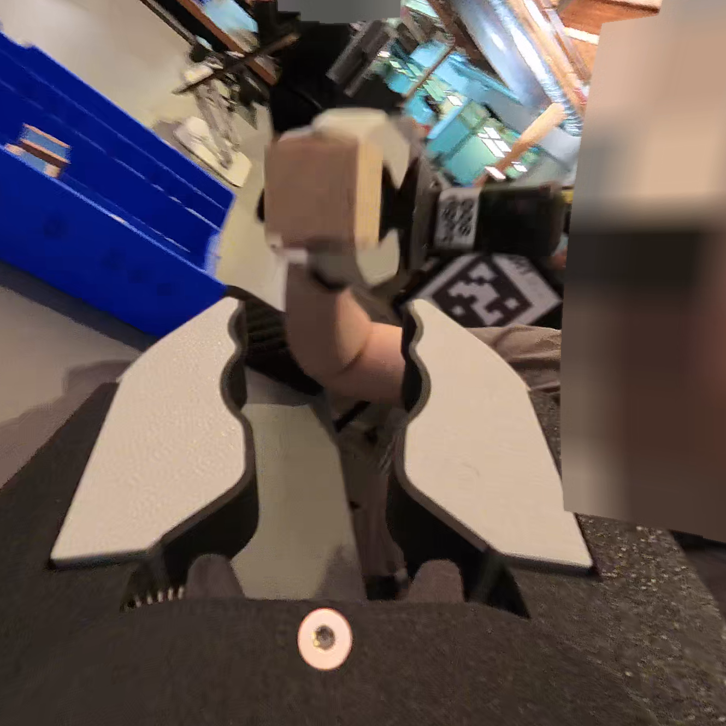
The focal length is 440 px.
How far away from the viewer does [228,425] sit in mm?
82

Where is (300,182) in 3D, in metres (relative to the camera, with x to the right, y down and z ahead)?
(-0.025, -0.071, 0.164)

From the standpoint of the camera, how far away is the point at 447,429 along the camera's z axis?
8.5cm

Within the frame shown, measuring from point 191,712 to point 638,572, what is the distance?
5.9 cm

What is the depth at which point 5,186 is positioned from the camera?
297mm

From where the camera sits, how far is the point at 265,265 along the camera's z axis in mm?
713

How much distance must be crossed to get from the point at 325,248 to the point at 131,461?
0.402 ft

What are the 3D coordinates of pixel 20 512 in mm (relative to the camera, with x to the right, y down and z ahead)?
(-52, 22, 64)

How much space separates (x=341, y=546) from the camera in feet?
1.482

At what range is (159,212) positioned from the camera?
516 mm

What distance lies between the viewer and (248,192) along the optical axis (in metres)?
0.951

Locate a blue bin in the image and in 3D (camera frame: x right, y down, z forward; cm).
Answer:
(32,225), at (-26.4, -11.1, 32.2)

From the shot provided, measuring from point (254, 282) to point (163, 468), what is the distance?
0.610 m

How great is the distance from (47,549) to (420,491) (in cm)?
5.5

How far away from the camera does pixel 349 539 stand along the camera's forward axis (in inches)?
18.37
